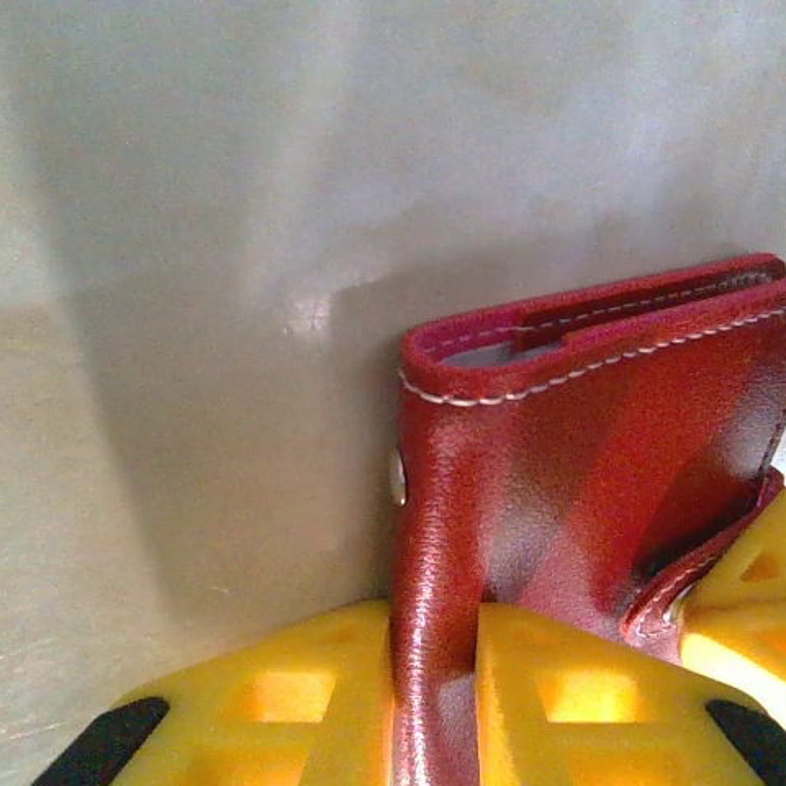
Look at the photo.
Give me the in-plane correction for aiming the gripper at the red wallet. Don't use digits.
right two centimetres and up three centimetres
